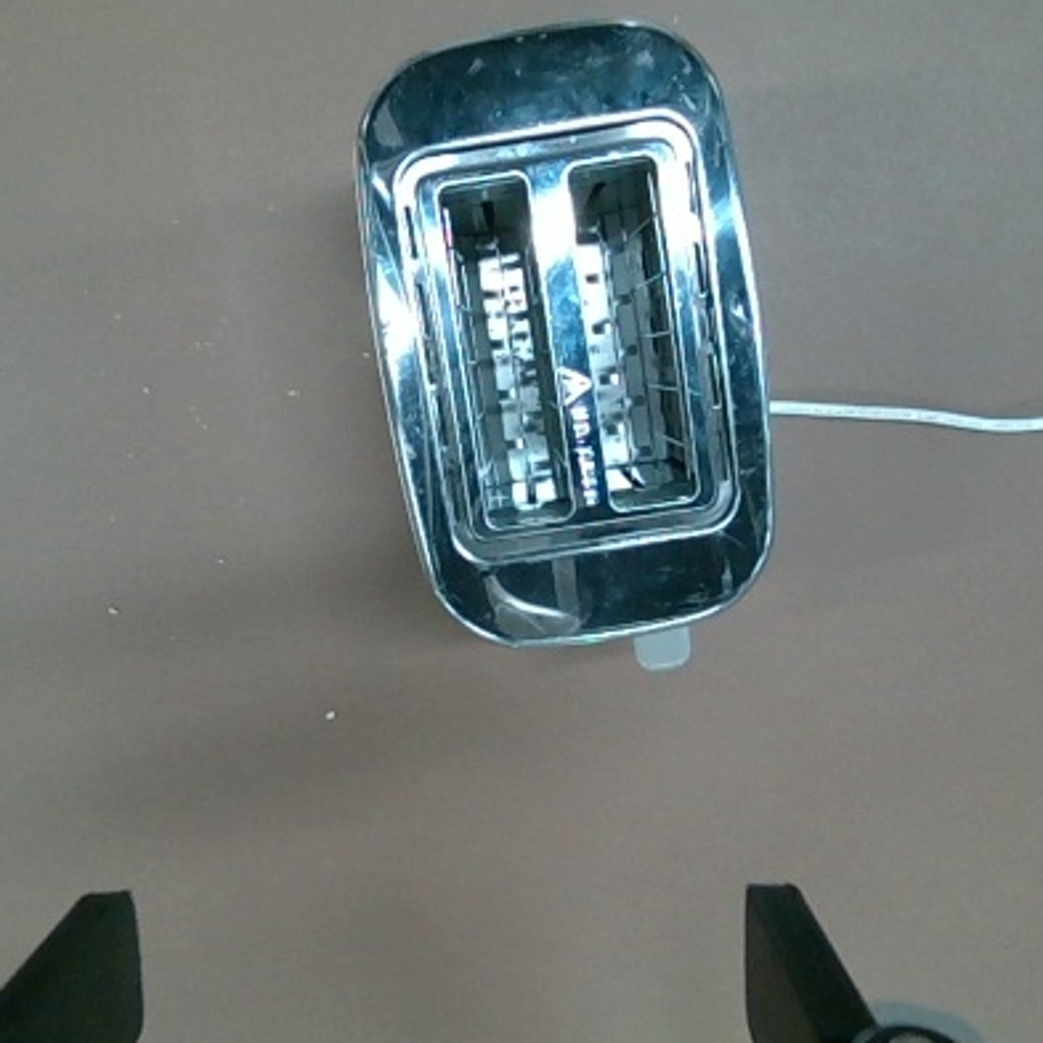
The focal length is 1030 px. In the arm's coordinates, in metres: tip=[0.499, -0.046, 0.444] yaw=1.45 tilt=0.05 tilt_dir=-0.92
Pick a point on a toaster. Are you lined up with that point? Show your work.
Toaster: at (566, 330)
Spot straight below the gripper: (499, 580)
Offset right in the picture ~ 0.028 m
Offset up in the picture ~ 0.102 m
Picture right, in the arm's axes = (cos(yaw), sin(yaw)) = (cos(1.45), sin(1.45)) = (0.121, 0.993)
Picture up, in the arm's axes = (-sin(yaw), cos(yaw)) = (-0.993, 0.121)
Move = offset right * picture right + offset up * picture up = 0.028 * (0.121, 0.993) + 0.102 * (-0.993, 0.121) = (-0.098, 0.040) m
Goal = tip + move = (0.499, -0.046) + (-0.098, 0.040) = (0.401, -0.006) m
Distance to move = sqrt((-0.098)**2 + 0.040**2) = 0.106 m
Lined up (within 0.02 m)? 0.106 >= 0.02, so no
